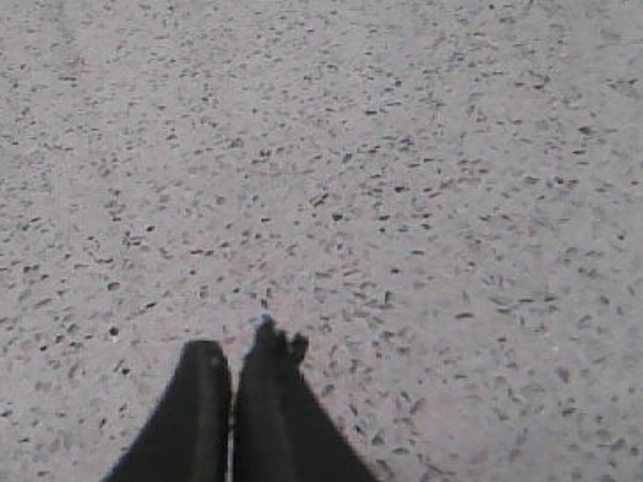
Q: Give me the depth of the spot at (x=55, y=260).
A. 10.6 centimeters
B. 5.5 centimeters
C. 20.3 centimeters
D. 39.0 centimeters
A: C
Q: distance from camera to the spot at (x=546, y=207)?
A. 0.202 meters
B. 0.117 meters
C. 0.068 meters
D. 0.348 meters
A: A
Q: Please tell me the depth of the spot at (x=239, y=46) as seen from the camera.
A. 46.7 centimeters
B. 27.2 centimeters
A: B
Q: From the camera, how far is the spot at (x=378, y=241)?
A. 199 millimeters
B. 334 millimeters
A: A
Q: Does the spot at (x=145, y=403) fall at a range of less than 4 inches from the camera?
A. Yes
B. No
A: B
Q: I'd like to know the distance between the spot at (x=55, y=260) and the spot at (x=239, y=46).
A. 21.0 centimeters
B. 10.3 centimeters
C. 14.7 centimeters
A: B
